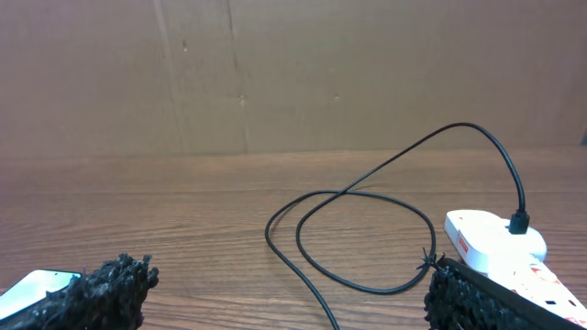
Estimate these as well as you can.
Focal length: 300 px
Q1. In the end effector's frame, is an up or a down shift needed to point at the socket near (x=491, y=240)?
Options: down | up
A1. down

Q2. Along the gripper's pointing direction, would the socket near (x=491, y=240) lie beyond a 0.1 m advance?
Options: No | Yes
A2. Yes

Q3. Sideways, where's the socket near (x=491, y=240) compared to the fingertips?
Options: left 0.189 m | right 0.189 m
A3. right 0.189 m

